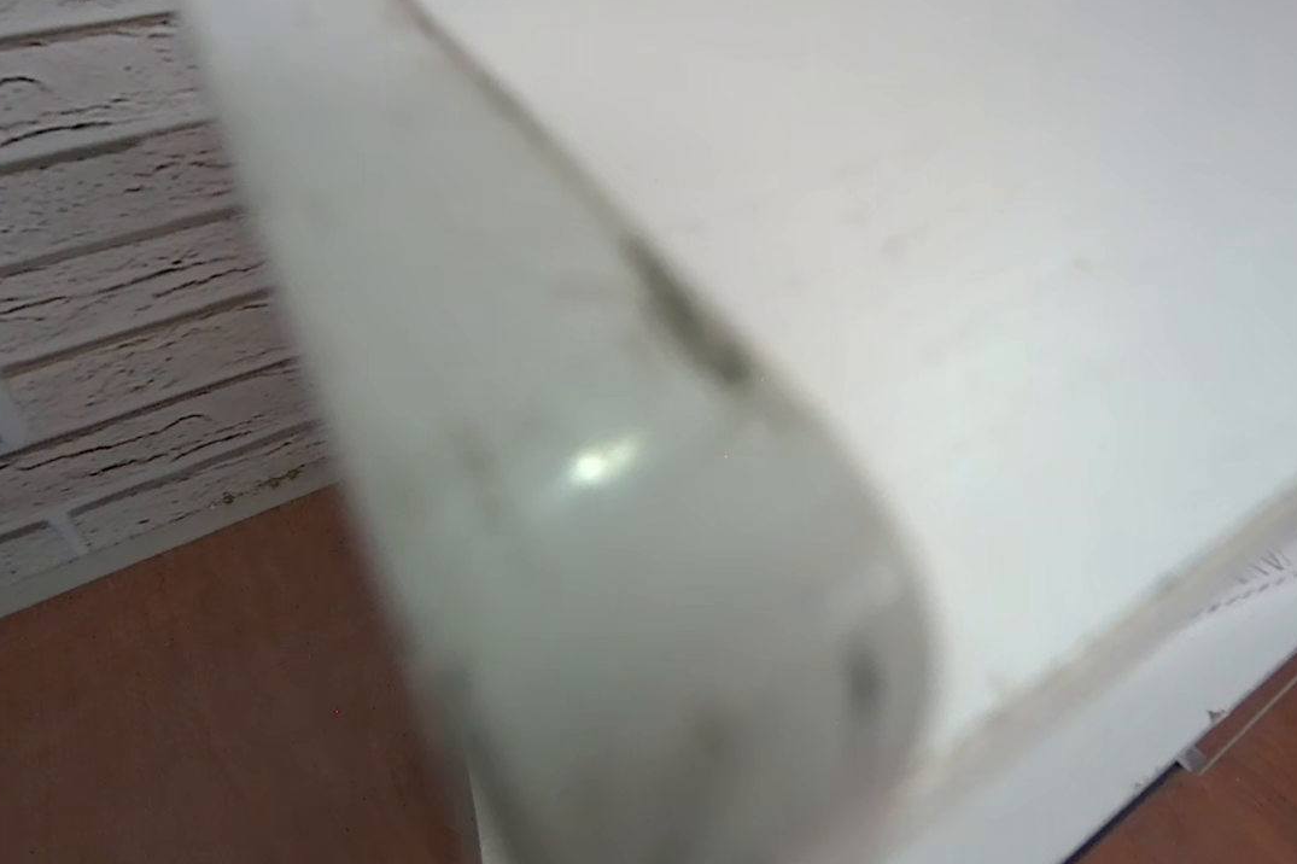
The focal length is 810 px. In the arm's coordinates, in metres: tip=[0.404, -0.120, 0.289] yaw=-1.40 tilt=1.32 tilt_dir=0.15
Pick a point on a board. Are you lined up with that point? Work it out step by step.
Board: at (1000, 112)
Spot straight below the gripper: below the image
Offset right in the image ≈ 0.027 m
Offset up in the image ≈ 0.039 m
Image right, in the arm's axes = (cos(yaw), sin(yaw)) = (cos(-1.40), sin(-1.40)) = (0.170, -0.985)
Image up, in the arm's axes = (-sin(yaw), cos(yaw)) = (0.985, 0.170)
Move = offset right · image right + offset up · image up = 0.027 · (0.170, -0.985) + 0.039 · (0.985, 0.170) = (0.043, -0.020) m
Goal = tip + move = (0.404, -0.120) + (0.043, -0.020) = (0.447, -0.140) m
Distance to move = √(0.043² + (-0.020)²) = 0.047 m
Lined up (within 0.02 m)? 0.047 ≥ 0.02, so no
